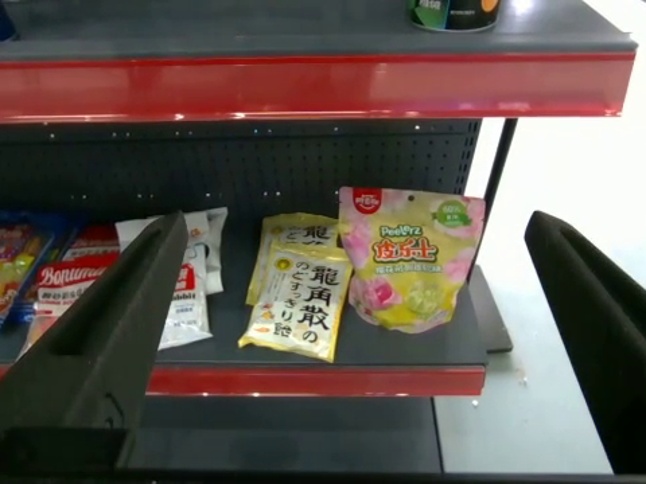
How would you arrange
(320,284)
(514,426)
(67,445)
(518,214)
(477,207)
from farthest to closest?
(518,214)
(514,426)
(320,284)
(477,207)
(67,445)

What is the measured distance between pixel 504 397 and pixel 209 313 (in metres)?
0.765

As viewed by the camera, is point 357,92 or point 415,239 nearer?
point 357,92

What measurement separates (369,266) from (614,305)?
0.477m

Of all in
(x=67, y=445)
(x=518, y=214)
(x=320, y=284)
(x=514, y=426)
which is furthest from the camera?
(x=518, y=214)

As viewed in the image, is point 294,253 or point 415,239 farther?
point 294,253

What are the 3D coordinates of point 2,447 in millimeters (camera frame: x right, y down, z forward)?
(-45, 29, 62)

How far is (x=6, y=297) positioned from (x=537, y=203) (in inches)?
59.90

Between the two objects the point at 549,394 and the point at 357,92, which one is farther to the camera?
the point at 549,394

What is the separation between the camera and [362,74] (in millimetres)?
283

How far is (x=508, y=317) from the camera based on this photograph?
1.202 metres

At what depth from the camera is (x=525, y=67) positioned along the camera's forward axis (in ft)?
0.926

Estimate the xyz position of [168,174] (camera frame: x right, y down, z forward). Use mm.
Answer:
(-252, -111, 727)

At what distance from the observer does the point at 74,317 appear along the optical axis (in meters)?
0.084

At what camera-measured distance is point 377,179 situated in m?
0.738

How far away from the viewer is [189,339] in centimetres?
60.5

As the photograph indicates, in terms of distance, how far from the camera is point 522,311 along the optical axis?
122.0 centimetres

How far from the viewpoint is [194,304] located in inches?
24.53

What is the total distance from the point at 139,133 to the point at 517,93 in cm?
56.4

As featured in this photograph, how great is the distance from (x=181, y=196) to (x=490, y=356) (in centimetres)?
84.3

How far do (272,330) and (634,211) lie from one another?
147.0cm

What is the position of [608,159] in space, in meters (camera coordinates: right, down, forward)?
(1.092, -0.316, 1.684)

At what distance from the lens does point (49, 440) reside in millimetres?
63
